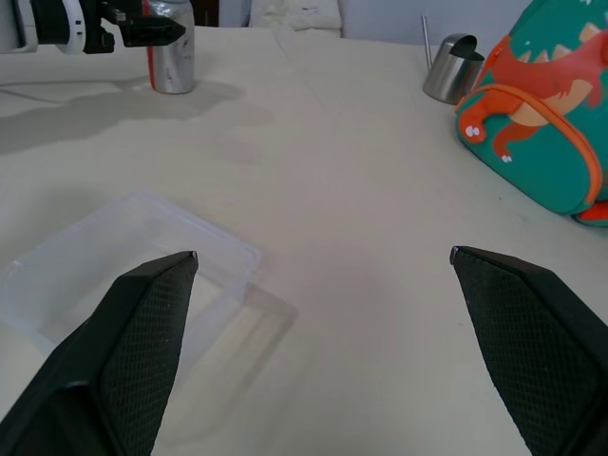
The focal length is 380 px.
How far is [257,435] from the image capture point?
20.0 centimetres

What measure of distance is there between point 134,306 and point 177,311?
21 mm

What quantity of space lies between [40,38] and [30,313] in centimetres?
24.7

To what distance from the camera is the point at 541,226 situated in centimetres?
38.8

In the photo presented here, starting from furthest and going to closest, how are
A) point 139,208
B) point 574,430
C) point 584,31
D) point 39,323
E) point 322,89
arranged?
point 322,89
point 584,31
point 139,208
point 39,323
point 574,430

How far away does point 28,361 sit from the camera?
0.20 m

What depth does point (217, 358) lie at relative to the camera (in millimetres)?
226

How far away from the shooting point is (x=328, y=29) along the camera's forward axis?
1.12 metres

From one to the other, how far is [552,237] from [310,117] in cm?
30.0

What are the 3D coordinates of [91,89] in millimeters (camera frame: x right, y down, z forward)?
(-237, -158, 421)

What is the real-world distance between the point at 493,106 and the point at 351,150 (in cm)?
18.0

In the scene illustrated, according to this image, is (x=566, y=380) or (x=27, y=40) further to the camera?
(x=27, y=40)

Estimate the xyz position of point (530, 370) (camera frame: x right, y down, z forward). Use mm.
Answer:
(44, 27, 71)

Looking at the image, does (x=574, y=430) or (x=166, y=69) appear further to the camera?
(x=166, y=69)

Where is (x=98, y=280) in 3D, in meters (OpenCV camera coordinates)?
(-0.135, 0.035, 0.247)

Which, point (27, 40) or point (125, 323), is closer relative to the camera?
point (125, 323)

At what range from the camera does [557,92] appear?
15.37 inches

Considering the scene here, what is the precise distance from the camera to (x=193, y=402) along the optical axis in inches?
8.10

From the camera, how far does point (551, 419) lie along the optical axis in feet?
0.21

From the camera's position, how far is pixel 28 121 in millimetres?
359

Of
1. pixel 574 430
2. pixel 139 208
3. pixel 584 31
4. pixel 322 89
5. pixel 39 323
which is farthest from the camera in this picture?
pixel 322 89

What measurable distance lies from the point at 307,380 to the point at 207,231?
13.5 cm

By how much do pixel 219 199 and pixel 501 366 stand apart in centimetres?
27.5
